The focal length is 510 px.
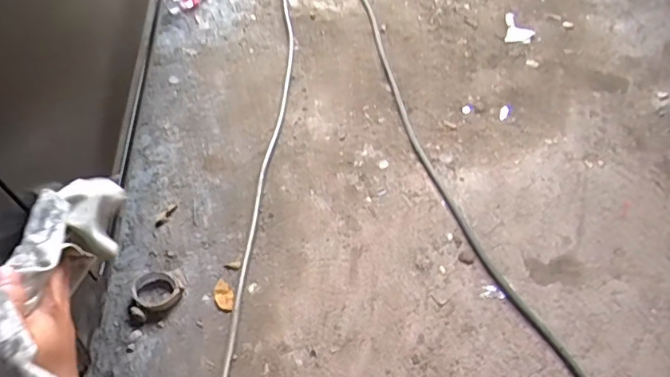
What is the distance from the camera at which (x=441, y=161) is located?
114.8 centimetres

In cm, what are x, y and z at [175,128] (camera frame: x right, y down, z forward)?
(-38.4, -14.3, 122.5)

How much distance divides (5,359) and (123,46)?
51.5 cm

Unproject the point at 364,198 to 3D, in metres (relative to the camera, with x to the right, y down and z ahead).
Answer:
(0.062, 0.021, 1.085)

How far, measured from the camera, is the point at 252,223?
1041 mm

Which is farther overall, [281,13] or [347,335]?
[281,13]

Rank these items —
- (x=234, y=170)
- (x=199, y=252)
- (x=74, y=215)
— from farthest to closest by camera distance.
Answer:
(x=234, y=170) > (x=199, y=252) > (x=74, y=215)

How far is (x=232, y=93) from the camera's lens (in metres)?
1.31

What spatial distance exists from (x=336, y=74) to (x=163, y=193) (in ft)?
1.79

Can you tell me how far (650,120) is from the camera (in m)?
1.15

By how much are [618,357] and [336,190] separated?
60.3 cm

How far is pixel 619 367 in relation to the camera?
0.85 m

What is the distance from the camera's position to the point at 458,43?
142.4 cm

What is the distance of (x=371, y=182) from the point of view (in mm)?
1111

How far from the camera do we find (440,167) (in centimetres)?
113.3

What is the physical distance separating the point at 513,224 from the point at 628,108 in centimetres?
45.8

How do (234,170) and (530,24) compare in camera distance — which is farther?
(530,24)

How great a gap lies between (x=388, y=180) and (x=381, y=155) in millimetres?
74

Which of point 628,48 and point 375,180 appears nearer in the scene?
point 375,180

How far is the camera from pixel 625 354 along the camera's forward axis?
863 mm

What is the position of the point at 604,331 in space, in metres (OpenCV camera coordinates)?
(0.469, 0.250, 0.885)

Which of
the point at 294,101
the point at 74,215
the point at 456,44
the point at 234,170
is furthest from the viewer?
the point at 456,44

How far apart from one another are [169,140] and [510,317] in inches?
33.00
